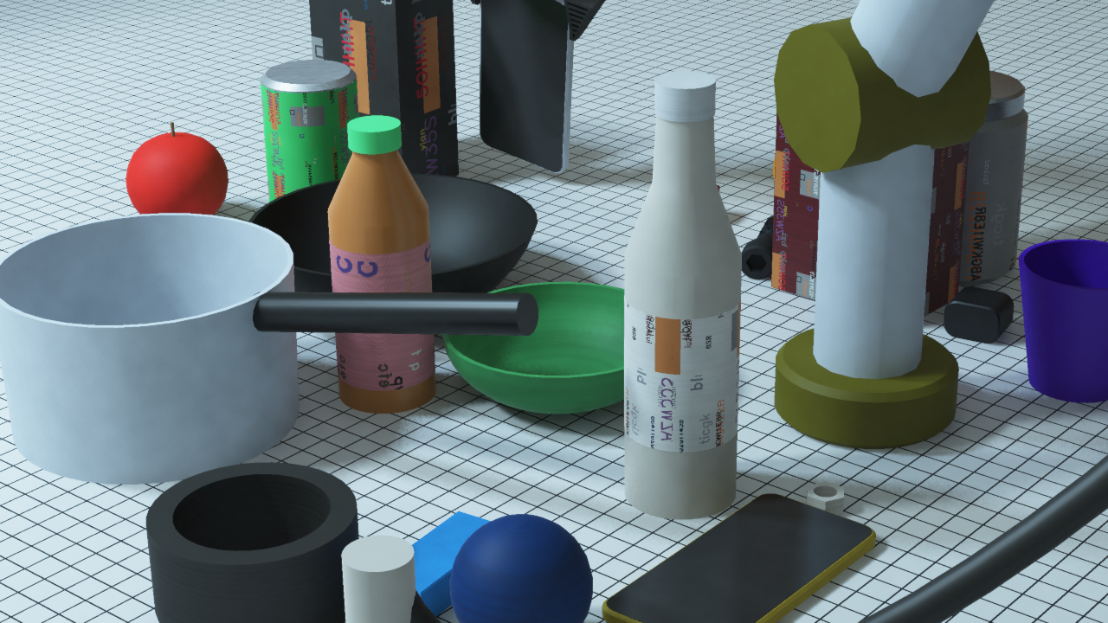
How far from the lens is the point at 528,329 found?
1034mm

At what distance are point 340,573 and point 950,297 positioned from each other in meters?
0.521

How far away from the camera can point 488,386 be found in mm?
1157

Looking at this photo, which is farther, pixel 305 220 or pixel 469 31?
pixel 469 31

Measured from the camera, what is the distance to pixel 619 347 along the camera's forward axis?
1.242m

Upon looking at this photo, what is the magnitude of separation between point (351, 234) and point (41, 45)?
34.33 inches

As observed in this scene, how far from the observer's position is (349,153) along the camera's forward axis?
140.6cm

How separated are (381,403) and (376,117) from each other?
16.7 centimetres

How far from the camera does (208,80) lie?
1801 millimetres

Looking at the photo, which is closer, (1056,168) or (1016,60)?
(1056,168)

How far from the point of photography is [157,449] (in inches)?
43.58

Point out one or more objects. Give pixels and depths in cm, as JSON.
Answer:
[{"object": "pot", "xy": [186, 366], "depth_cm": 109.3}, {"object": "nut", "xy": [826, 497], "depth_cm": 108.4}]

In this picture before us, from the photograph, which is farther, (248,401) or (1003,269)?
(1003,269)

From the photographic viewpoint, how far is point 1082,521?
2.072 feet

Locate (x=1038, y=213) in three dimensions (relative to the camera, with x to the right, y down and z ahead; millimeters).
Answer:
(350, -71, 1475)

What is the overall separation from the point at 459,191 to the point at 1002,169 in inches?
14.31

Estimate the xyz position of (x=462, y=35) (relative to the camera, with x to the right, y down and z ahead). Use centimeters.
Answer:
(-8.6, -26.1, 192.5)

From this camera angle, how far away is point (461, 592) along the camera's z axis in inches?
36.55
